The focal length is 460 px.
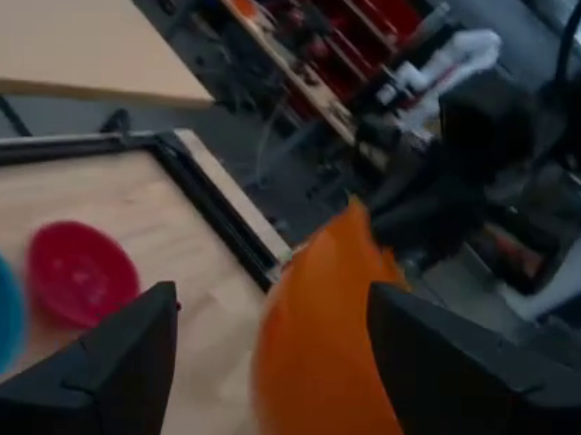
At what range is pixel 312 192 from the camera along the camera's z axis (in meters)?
3.668

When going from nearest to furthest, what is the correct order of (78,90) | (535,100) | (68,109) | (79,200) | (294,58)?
(535,100) < (79,200) < (78,90) < (68,109) < (294,58)

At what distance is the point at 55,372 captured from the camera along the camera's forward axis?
0.194ft

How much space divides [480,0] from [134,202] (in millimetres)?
4441

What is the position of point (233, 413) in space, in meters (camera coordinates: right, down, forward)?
(-0.064, 0.219, 0.501)

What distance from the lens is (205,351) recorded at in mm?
532

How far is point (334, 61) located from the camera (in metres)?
3.678

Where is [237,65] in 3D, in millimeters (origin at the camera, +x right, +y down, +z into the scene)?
(-436, -1237, 3703)

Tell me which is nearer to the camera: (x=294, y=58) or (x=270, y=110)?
(x=294, y=58)

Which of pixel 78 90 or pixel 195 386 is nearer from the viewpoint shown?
pixel 195 386

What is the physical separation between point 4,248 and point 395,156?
1.197 ft

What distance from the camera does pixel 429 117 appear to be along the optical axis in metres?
2.458

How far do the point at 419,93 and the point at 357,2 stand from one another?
1.546m

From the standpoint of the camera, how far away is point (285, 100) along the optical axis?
3552 millimetres

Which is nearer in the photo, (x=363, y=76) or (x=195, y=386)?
(x=195, y=386)

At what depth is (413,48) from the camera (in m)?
3.662

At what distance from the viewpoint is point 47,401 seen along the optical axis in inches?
1.99

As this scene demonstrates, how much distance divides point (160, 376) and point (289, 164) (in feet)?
12.023

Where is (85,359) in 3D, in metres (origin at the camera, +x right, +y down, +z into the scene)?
(-0.030, 0.021, 0.063)

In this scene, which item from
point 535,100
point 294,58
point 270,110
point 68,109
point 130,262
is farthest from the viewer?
point 270,110

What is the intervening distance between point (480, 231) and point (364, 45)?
3681 mm

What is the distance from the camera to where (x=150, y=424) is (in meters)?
0.081

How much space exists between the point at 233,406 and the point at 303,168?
131.85 inches
